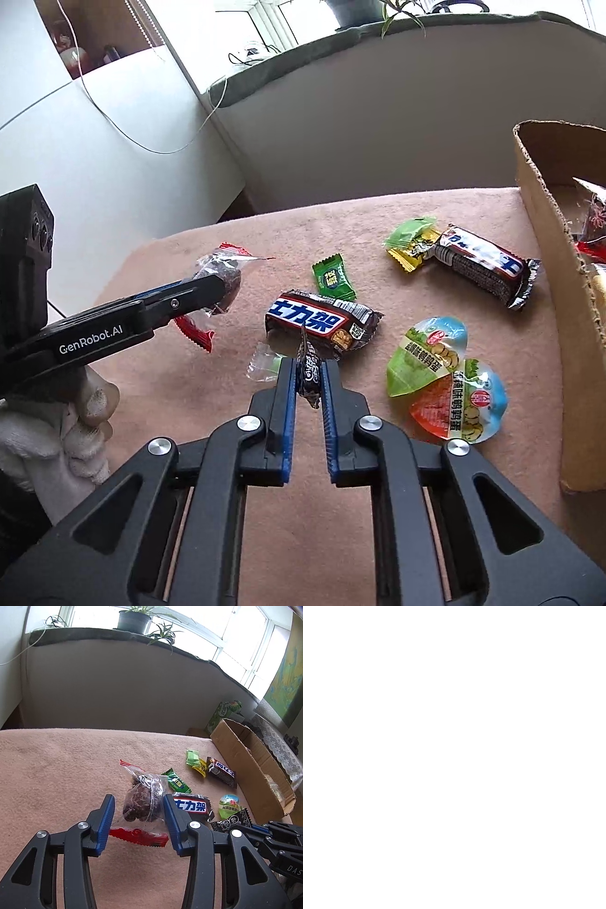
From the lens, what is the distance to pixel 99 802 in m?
0.146

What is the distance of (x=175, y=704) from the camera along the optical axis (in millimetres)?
742

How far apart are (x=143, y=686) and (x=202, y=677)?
0.328 metres

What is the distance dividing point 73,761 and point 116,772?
60mm

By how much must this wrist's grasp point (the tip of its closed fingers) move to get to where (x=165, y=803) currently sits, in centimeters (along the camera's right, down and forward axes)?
(2.2, -0.2, -2.0)

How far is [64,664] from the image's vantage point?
1.324 ft

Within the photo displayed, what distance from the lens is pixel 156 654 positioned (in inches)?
19.86

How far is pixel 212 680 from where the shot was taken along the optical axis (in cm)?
67.7

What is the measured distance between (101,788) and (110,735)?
0.100m

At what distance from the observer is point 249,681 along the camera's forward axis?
5.070ft

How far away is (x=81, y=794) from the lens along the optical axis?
14.3 cm

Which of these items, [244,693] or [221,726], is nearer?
[221,726]

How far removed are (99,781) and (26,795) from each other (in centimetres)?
9.3

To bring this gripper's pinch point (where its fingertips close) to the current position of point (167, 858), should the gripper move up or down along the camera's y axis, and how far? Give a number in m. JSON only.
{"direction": "down", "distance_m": 0.069}

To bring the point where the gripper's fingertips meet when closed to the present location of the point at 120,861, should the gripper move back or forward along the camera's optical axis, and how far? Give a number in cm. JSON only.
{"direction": "back", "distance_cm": 2.0}

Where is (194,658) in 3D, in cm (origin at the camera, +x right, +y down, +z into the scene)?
(21.8, -47.9, 55.8)

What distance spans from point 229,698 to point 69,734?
981 millimetres

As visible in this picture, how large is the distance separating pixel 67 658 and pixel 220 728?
1.924 feet

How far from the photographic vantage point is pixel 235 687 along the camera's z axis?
75.6cm

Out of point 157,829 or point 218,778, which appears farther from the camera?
point 218,778

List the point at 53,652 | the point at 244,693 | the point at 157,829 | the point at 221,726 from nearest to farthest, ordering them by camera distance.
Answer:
the point at 157,829, the point at 221,726, the point at 53,652, the point at 244,693

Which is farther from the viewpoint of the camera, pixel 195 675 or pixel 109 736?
pixel 195 675

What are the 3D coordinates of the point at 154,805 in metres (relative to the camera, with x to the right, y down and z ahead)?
(0.003, 0.038, 0.108)

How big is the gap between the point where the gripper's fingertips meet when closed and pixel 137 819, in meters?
0.027

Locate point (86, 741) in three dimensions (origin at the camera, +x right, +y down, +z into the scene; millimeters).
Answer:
(-97, -24, 198)

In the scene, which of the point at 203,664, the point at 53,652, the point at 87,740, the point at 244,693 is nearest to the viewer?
the point at 87,740

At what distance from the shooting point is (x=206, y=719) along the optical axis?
0.912 metres
